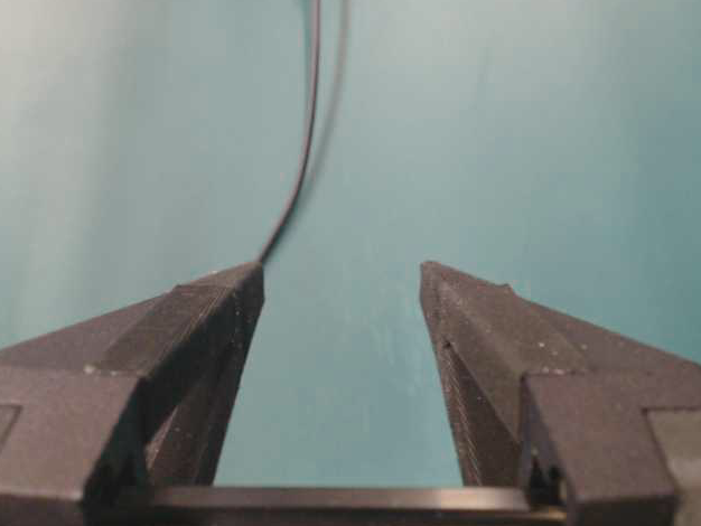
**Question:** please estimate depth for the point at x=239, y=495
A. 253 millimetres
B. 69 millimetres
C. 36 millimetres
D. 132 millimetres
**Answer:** B. 69 millimetres

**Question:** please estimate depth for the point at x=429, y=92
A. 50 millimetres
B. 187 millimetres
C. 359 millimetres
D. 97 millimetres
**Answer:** C. 359 millimetres

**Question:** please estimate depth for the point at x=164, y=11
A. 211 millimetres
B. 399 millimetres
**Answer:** B. 399 millimetres

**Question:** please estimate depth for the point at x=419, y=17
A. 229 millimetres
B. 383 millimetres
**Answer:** B. 383 millimetres

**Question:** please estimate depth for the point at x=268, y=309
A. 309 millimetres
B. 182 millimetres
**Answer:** A. 309 millimetres

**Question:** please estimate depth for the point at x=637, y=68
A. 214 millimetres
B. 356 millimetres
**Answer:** B. 356 millimetres

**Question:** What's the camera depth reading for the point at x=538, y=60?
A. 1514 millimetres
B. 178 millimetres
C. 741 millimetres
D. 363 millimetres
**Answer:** D. 363 millimetres

